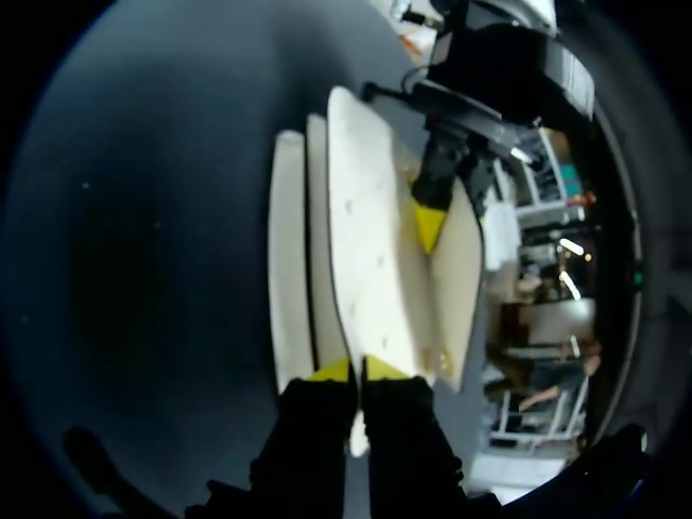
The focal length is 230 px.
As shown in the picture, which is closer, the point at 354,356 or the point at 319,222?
the point at 354,356

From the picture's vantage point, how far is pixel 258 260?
0.123m

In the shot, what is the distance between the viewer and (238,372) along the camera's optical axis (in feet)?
0.342

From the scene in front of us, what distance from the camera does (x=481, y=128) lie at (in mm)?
105

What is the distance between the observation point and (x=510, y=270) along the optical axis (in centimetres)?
310.3

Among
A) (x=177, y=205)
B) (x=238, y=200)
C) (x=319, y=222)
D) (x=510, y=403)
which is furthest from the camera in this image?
(x=510, y=403)

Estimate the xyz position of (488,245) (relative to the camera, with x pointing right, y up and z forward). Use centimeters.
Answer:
(96.4, 17.6, 149.7)

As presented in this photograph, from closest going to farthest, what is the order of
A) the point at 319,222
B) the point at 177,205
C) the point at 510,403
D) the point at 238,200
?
1. the point at 177,205
2. the point at 238,200
3. the point at 319,222
4. the point at 510,403

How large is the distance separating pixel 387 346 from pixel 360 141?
0.126 m

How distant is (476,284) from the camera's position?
0.359 feet

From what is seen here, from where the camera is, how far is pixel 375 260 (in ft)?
0.412

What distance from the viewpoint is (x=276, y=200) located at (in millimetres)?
129

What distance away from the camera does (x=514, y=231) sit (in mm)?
1350

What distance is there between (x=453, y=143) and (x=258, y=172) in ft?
0.406

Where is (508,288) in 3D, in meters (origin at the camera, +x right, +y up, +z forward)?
(2.470, -0.299, 3.170)

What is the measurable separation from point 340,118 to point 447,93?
6.7 cm

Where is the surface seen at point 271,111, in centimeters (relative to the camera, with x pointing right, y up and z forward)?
(-6.3, 11.7, 13.3)

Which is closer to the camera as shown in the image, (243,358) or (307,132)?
(243,358)

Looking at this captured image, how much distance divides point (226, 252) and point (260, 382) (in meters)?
0.075

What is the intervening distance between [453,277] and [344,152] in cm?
9.8

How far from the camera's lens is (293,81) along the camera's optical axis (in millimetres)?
148

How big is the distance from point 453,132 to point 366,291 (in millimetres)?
110

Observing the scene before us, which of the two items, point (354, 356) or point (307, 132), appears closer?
point (354, 356)
